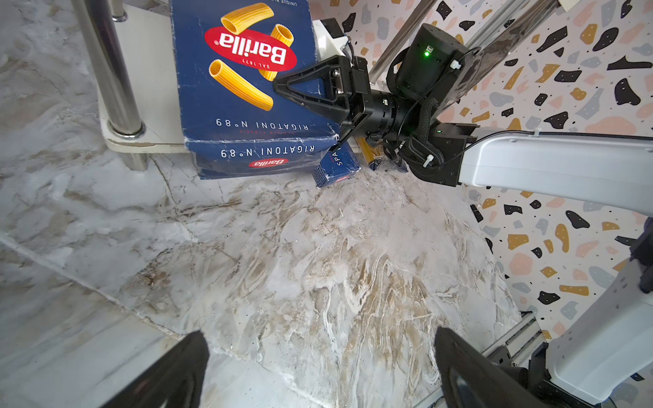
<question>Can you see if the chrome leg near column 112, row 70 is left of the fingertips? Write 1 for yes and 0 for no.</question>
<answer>1</answer>
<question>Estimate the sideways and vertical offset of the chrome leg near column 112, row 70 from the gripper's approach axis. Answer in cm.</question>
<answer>15.9 left, 9.9 up</answer>
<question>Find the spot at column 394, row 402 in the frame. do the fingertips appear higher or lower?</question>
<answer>higher</answer>
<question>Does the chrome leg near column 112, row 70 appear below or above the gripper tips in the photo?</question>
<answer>above</answer>
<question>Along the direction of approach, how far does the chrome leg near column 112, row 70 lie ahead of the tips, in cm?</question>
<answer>13.8</answer>
